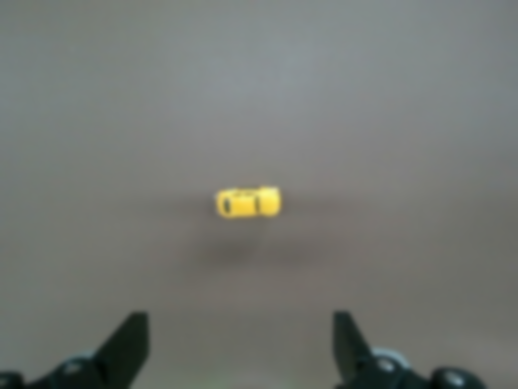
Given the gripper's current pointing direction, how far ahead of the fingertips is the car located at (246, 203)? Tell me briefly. About 0.346 m.
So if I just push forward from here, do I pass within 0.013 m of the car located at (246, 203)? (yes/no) No
